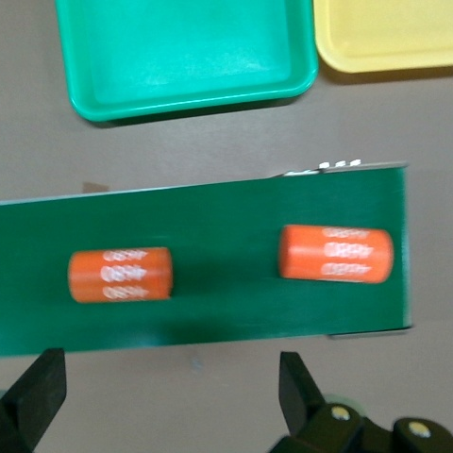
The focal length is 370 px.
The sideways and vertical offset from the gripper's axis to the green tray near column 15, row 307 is 16 cm to the left and 4 cm down.
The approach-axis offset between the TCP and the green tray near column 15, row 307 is 18 cm.
